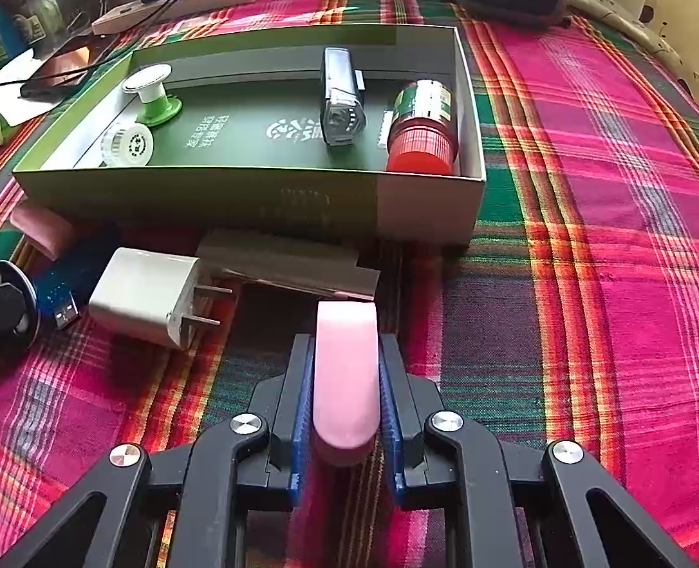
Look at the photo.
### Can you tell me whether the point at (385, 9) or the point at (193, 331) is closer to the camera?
The point at (193, 331).

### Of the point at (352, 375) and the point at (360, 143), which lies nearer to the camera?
The point at (352, 375).

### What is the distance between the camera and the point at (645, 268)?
14.2 centimeters.

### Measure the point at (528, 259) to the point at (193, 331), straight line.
13.4 centimeters.

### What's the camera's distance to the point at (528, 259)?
15.0 centimeters.

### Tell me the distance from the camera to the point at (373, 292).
13.7 centimeters.

